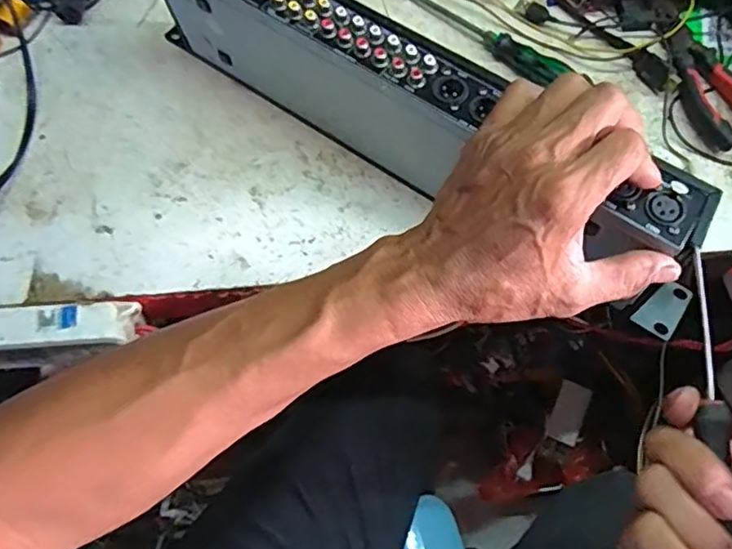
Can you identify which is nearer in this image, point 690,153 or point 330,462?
point 690,153

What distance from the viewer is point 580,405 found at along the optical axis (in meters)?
0.806

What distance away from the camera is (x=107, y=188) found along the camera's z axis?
0.493m

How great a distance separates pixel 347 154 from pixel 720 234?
293 mm

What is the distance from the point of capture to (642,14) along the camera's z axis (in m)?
0.503

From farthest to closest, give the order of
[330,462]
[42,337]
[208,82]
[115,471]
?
[330,462], [208,82], [42,337], [115,471]

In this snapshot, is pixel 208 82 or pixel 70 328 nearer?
pixel 70 328

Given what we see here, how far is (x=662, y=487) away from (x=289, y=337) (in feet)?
0.650

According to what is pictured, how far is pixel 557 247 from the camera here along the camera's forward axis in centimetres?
29.9

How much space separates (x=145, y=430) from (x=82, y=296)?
17.8 cm

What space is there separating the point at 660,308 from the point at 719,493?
0.167m

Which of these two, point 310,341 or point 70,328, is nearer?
point 310,341

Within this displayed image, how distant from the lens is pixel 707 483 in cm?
27.3

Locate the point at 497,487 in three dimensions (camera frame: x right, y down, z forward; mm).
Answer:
(176, 280, 809)

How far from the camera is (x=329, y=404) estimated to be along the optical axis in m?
0.618

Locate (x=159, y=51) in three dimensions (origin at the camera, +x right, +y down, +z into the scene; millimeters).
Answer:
(-175, -193, 542)

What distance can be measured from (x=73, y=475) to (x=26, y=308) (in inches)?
7.19

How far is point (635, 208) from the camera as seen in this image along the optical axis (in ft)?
1.066

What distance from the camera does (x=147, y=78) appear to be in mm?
534

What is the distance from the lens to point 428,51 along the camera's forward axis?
14.89 inches

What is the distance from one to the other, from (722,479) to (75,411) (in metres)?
0.313

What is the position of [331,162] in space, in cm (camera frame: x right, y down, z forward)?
(-2.6, -8.9, 48.5)

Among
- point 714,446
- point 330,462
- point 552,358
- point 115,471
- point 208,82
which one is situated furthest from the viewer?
point 552,358
